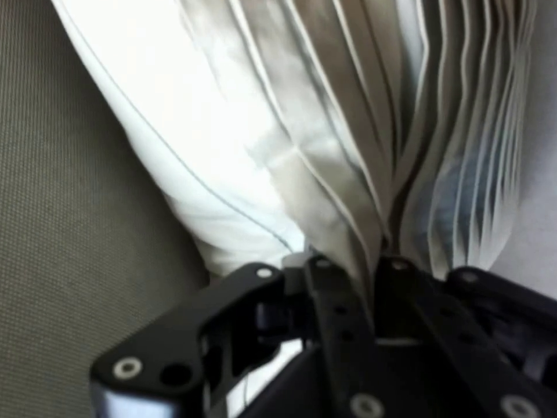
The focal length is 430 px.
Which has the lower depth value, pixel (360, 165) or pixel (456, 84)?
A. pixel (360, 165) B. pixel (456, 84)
A
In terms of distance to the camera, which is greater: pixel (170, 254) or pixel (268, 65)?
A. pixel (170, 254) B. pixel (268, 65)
A
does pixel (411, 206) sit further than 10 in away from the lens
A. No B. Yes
A
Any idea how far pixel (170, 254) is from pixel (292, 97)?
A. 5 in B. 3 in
A
